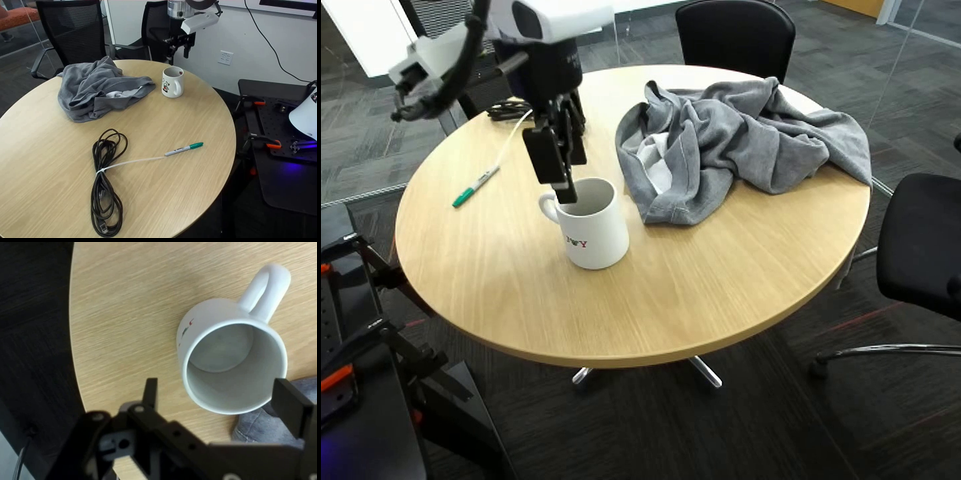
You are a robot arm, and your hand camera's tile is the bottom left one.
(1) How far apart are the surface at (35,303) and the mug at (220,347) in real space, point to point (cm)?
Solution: ~100.5cm
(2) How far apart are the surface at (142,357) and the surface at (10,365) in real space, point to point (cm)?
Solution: ~110.4cm
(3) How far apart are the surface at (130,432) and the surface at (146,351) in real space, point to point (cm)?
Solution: ~20.6cm
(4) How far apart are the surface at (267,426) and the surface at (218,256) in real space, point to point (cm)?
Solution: ~23.2cm
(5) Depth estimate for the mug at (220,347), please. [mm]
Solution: ~303mm
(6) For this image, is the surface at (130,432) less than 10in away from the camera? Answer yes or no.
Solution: yes
